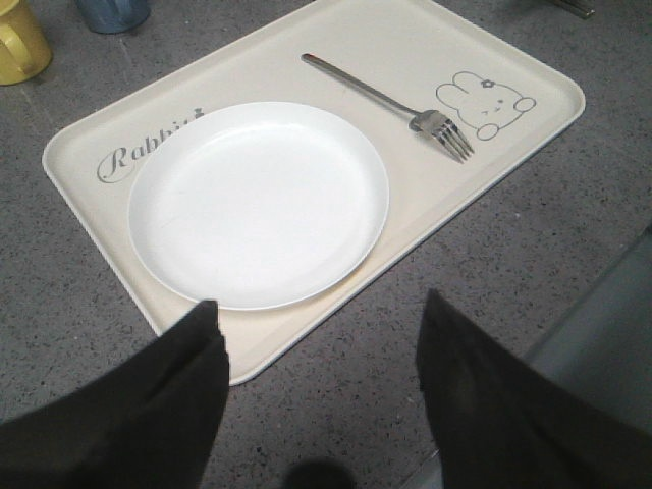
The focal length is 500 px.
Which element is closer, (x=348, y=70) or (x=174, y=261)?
(x=174, y=261)

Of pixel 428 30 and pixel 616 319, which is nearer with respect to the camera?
pixel 616 319

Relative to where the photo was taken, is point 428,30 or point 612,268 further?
point 428,30

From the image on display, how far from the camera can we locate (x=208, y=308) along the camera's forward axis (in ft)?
0.355

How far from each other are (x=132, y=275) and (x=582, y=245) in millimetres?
308

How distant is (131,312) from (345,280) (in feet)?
0.464

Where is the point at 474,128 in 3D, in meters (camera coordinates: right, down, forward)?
(0.120, -0.076, 0.409)

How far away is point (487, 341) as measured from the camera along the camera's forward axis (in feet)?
0.308

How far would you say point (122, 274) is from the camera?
33.5cm

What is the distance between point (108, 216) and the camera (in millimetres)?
371

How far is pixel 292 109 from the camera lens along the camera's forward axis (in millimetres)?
405

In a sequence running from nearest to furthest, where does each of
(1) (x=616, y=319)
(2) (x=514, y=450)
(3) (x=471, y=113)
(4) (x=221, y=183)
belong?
(2) (x=514, y=450) < (1) (x=616, y=319) < (4) (x=221, y=183) < (3) (x=471, y=113)

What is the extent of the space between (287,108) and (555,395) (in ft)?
1.167

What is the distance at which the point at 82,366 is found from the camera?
30.9 centimetres

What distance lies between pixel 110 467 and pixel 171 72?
1.473ft

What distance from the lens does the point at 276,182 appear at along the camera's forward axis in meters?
0.381

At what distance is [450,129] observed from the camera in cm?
39.3

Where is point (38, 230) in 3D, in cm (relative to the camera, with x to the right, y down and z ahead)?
(-21.1, 0.7, 36.8)

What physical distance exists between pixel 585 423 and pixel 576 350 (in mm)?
266

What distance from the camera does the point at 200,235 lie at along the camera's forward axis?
356mm

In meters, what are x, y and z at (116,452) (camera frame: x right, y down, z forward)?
(-0.028, 0.031, 0.068)

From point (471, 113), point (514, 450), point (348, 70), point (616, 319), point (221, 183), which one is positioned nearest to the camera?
point (514, 450)

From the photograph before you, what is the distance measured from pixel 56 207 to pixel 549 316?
14.07 inches
